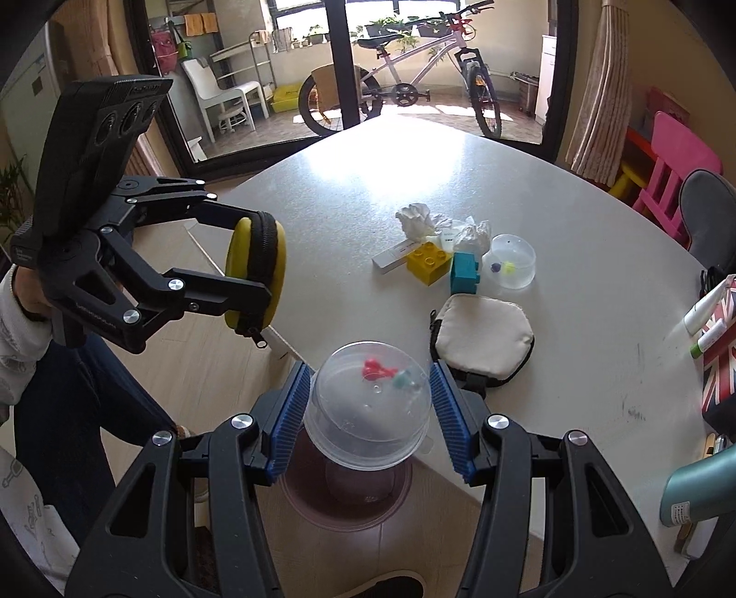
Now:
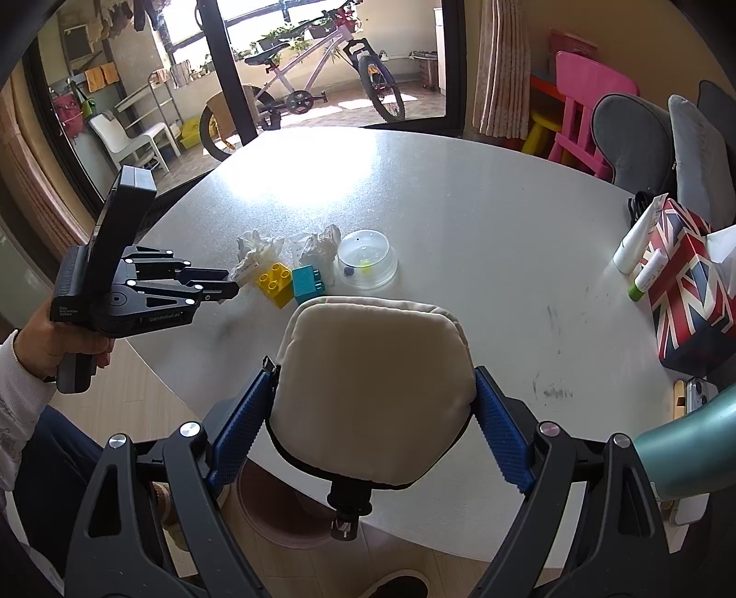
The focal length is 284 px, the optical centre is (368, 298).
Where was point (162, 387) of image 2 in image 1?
[210, 333]
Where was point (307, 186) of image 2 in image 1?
[444, 179]
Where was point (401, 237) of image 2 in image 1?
[535, 251]
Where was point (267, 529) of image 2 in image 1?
[300, 502]
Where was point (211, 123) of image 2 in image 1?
[312, 93]
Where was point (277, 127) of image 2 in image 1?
[377, 113]
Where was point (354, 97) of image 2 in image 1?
[452, 103]
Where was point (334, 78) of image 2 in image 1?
[435, 80]
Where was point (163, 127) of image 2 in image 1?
[257, 86]
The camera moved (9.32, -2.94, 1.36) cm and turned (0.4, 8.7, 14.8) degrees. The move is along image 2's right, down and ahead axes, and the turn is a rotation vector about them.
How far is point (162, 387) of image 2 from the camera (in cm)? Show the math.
In image 1: (210, 333)
Lens distortion: too large to triangulate
Estimated depth: about 70.0 cm
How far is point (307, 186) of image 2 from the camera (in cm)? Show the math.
In image 1: (444, 179)
Lens distortion: too large to triangulate
Estimated depth: about 38.1 cm
